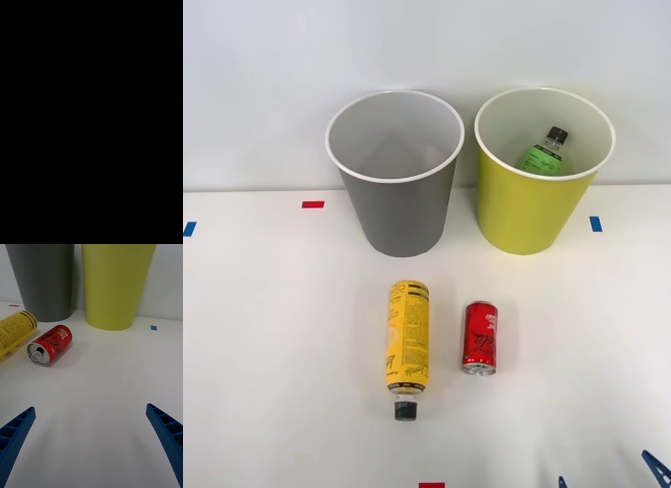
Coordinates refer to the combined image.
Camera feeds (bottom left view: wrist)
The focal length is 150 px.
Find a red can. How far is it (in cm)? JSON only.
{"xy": [49, 344], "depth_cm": 28.9}
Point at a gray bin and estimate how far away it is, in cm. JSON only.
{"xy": [41, 282], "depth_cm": 41.3}
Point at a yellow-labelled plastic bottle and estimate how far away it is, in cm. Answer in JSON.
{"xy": [14, 333], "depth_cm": 32.6}
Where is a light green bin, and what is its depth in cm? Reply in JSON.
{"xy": [114, 286], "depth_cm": 37.7}
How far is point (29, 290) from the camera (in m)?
0.43
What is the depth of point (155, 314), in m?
0.57
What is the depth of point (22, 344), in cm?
37.7
